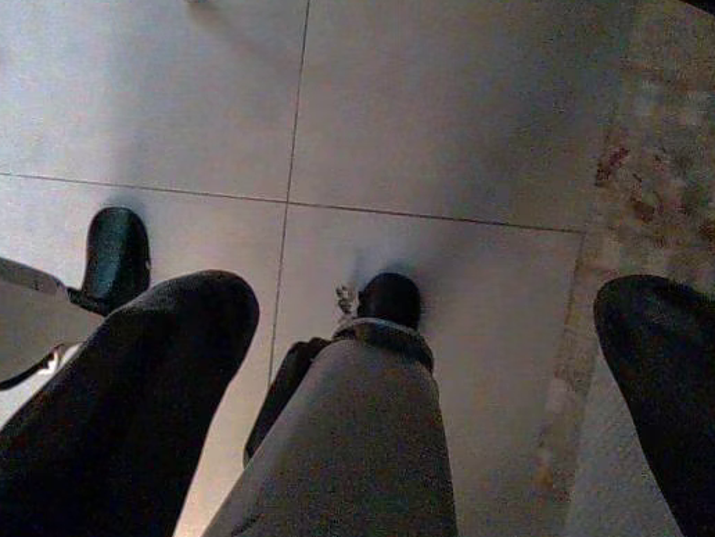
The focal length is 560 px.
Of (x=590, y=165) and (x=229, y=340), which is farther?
(x=590, y=165)

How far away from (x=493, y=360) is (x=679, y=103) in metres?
0.348

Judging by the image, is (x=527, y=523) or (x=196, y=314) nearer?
(x=196, y=314)

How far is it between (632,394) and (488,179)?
548mm

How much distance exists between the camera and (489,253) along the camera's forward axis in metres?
0.624

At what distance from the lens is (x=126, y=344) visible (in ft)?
0.237

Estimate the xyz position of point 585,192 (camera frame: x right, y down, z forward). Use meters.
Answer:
(0.252, -0.084, 0.614)

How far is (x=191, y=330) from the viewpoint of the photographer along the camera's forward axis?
8.2 cm

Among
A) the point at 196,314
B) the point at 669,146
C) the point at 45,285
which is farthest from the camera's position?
the point at 669,146

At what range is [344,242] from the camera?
0.632 metres

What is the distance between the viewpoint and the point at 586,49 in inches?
23.70

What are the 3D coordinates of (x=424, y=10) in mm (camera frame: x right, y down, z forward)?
(73, -281, 602)

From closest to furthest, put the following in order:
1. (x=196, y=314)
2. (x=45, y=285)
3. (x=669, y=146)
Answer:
(x=196, y=314) → (x=45, y=285) → (x=669, y=146)

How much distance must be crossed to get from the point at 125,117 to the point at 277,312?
0.921 ft

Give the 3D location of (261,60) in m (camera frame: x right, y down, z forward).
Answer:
(-0.107, -0.231, 0.622)

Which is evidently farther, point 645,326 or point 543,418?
point 543,418

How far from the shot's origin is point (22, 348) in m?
0.403

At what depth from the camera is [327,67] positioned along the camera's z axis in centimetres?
61.6

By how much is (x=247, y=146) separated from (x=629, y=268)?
1.461ft

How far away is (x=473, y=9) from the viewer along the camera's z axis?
599 mm

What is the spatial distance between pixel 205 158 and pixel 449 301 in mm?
316

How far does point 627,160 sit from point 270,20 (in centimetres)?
42.3

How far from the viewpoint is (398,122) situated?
615mm
